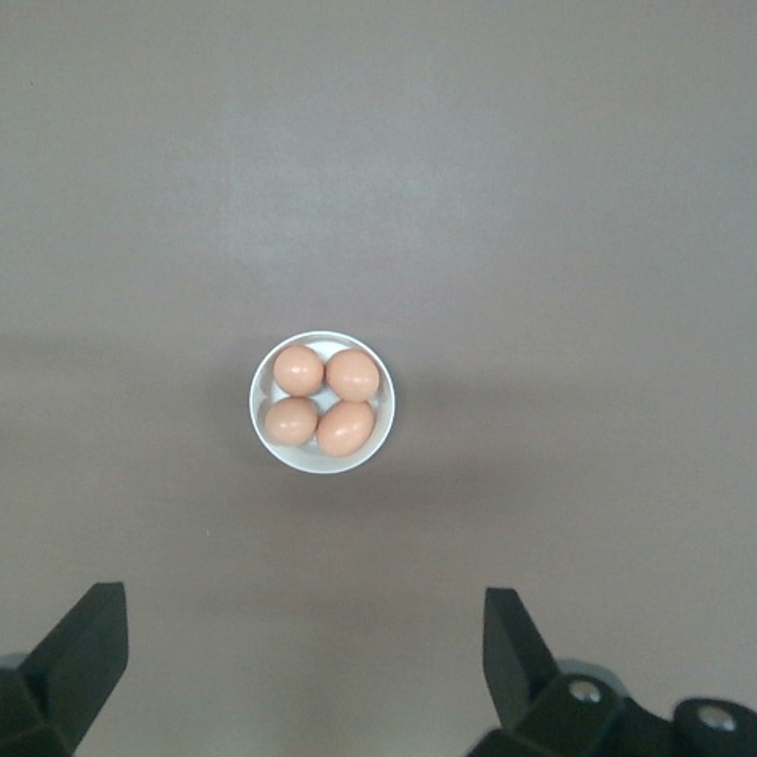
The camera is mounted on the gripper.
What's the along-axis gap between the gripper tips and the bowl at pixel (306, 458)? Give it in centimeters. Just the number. 35.0
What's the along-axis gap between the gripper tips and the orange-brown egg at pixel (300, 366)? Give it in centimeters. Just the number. 33.3
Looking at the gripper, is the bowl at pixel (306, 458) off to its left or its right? left
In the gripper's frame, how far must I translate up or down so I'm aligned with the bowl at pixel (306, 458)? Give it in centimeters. 4.6 down
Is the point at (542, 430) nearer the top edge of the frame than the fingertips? yes
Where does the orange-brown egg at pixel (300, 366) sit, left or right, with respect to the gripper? left
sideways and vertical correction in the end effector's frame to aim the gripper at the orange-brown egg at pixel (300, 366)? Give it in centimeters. 2.7 left, 3.3 up
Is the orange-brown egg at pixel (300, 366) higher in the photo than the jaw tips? yes
